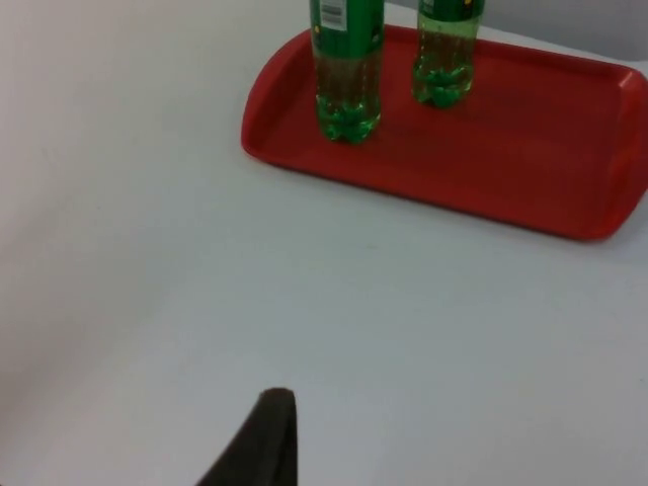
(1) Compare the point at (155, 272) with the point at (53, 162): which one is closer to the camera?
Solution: The point at (155, 272)
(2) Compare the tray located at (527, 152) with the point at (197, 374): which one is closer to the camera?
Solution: The point at (197, 374)
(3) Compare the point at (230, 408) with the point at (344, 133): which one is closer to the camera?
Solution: The point at (230, 408)
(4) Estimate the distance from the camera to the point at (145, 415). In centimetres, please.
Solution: 43.1 cm
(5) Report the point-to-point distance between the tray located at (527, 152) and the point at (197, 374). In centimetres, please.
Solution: 36.2 cm
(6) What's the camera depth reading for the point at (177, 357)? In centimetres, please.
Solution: 46.0 cm
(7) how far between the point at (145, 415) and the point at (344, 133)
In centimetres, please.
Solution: 31.9 cm
